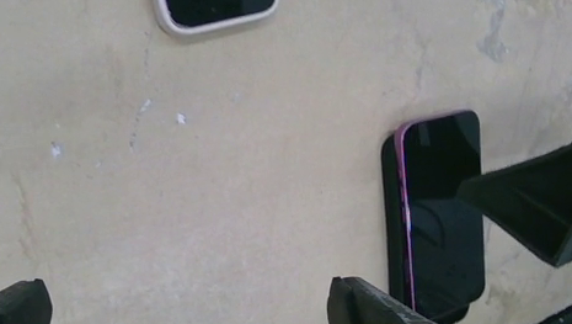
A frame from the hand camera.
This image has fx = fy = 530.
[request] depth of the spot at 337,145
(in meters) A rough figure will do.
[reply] 0.36
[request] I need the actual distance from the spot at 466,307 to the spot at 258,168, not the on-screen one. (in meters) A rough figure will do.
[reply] 0.21
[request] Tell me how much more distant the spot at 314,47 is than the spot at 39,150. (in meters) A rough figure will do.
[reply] 0.09
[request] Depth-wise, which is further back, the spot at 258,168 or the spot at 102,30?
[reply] spot at 258,168
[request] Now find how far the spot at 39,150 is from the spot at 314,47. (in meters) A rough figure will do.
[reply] 0.18
